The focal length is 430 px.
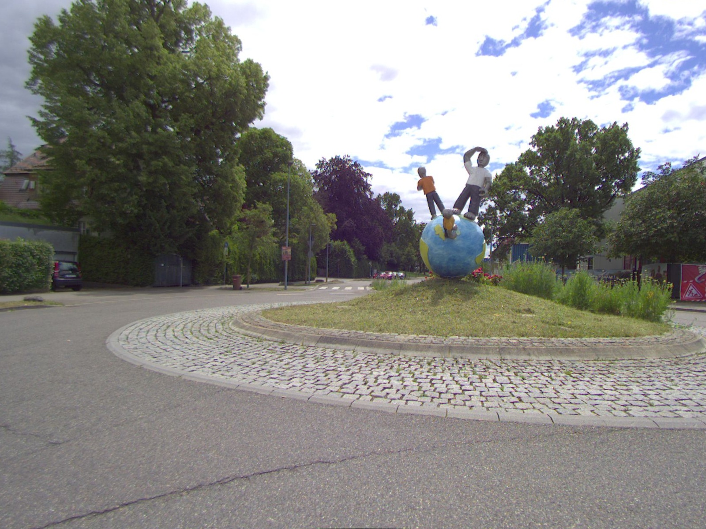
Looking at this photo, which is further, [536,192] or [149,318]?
[536,192]

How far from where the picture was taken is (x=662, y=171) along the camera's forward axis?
2444 centimetres

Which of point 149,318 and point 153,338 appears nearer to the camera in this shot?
point 153,338

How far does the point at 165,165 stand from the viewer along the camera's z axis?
2530cm

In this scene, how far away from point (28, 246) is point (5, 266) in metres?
1.30

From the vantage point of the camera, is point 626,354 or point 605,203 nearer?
point 626,354

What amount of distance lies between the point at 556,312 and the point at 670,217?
19021mm

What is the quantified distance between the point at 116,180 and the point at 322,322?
21.3 metres

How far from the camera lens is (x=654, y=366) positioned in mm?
6152

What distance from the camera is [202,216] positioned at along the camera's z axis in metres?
31.2

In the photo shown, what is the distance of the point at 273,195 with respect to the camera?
1740 inches

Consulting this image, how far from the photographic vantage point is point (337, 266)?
68847 mm

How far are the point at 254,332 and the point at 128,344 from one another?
220 cm

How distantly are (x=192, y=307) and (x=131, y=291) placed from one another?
27.8ft

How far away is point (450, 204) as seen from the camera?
12.3 m

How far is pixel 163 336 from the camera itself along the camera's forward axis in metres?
8.48

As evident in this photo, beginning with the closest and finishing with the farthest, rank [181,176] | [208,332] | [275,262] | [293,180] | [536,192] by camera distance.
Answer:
1. [208,332]
2. [181,176]
3. [275,262]
4. [293,180]
5. [536,192]

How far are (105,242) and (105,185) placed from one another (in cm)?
400

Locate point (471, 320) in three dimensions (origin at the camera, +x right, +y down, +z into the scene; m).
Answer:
(2.30, 1.04, 8.38)

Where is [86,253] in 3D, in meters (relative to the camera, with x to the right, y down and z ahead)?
(-16.18, -0.65, 26.80)

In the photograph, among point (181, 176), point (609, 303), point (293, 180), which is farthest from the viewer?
point (293, 180)

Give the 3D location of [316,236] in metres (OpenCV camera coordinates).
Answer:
(-3.34, -2.43, 40.27)

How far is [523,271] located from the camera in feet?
43.1
